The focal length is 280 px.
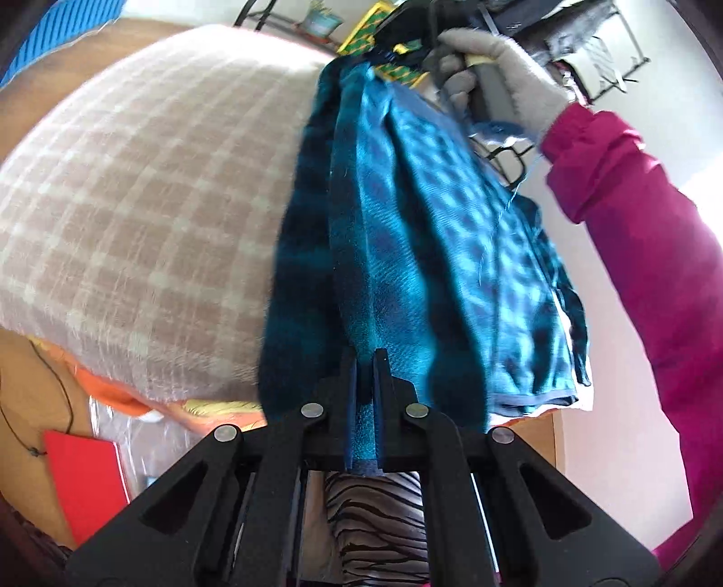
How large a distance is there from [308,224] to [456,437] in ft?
0.548

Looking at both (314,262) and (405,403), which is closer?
(405,403)

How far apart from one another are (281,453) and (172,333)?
0.104 metres

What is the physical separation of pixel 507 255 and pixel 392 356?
0.304 meters

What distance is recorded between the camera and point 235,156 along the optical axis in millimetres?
201

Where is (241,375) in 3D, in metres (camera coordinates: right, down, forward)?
(-0.064, 0.047, 0.134)

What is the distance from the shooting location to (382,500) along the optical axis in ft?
0.885

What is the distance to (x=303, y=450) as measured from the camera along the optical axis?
0.203ft

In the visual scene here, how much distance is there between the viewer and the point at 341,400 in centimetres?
8.1

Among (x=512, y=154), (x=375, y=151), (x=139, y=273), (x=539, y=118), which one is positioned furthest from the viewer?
(x=512, y=154)

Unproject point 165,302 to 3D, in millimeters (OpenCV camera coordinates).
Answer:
(-108, 9, 125)

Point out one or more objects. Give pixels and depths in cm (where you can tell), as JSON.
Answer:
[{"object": "magenta sleeve", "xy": [633, 226]}, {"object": "teal plaid fleece shirt", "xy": [407, 253], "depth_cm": 22.1}, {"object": "bed", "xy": [136, 203], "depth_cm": 13.8}, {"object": "red folder", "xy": [86, 479]}]

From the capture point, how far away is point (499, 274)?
327mm

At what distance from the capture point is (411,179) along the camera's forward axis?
0.951 ft

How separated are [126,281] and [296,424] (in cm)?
13.1

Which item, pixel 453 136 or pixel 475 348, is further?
pixel 453 136

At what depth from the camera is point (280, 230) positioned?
186mm

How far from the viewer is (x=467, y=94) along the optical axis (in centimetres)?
18.5
